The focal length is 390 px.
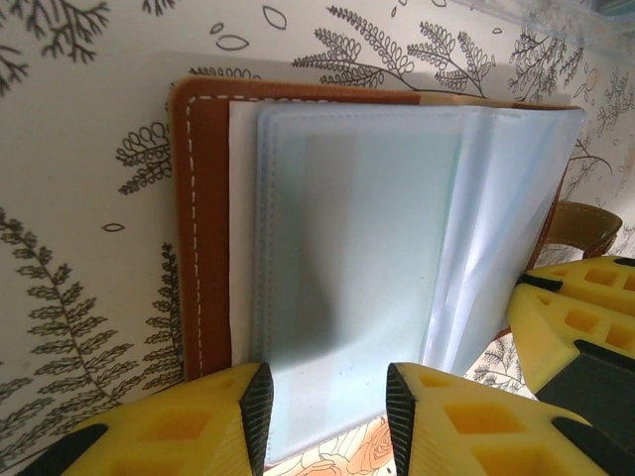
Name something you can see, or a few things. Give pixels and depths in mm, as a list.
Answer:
- card holder (203, 228): 76 mm

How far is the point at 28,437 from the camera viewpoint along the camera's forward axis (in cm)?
7.1

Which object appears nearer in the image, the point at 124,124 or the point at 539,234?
the point at 124,124

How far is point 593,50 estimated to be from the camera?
15.4 centimetres

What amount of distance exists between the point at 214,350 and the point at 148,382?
15mm

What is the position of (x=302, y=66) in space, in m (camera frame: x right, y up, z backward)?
(-0.004, 0.036, -0.080)

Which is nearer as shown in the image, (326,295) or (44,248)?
(44,248)

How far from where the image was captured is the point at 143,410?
2.68 inches

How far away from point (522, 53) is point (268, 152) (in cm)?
10.0

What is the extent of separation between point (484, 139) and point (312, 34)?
0.202ft

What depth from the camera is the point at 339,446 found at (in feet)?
0.45

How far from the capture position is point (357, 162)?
89 mm

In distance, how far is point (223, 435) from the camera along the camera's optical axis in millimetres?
60

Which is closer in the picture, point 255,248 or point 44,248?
point 44,248

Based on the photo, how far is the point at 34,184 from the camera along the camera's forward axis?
0.194ft

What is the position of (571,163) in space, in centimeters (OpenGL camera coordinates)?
(11.5, 3.5, -17.6)

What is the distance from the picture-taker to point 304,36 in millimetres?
78

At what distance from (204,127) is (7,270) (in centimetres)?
3.9
